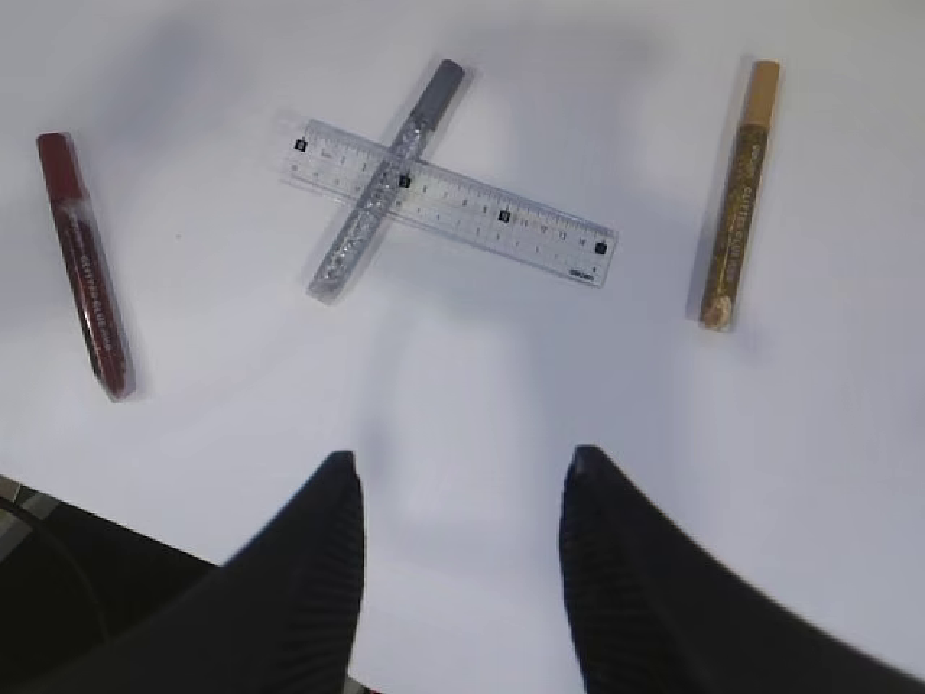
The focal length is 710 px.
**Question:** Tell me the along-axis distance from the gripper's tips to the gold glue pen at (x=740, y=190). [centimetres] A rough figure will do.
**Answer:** around 23 centimeters

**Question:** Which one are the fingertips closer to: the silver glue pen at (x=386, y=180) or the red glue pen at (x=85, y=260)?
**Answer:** the silver glue pen

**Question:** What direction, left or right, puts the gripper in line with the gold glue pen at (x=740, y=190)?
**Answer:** right

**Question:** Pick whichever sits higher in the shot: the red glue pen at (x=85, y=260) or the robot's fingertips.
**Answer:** the red glue pen at (x=85, y=260)

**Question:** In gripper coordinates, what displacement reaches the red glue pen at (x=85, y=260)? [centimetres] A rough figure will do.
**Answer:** left: 17 centimeters, down: 4 centimeters, forward: 22 centimeters

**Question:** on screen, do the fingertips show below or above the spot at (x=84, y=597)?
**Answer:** above

